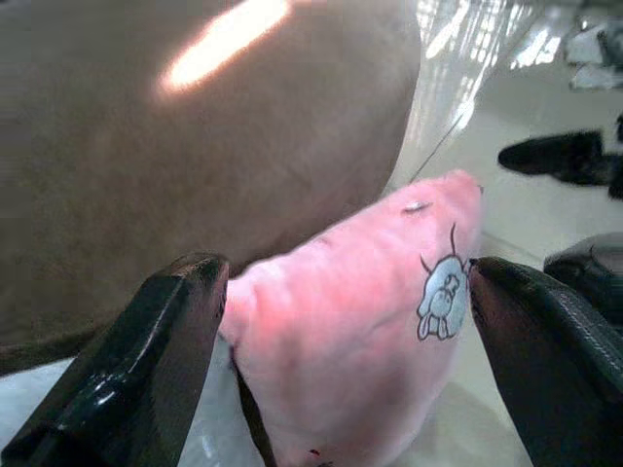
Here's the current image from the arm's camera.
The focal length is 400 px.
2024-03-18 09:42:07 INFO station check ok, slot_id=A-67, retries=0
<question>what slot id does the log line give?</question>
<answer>slot id A-67</answer>
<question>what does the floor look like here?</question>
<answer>it's a pale, shiny tiled floor with light reflecting off it.</answer>
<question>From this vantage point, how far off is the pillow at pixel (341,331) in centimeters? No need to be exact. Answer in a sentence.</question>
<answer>The pillow at pixel (341,331) is at a depth of 29 centimetres.</answer>
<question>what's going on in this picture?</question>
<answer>a soft pink plush item with a little cartoon animal on it sits between black gripper fingers, next to a big smooth brown surface.</answer>
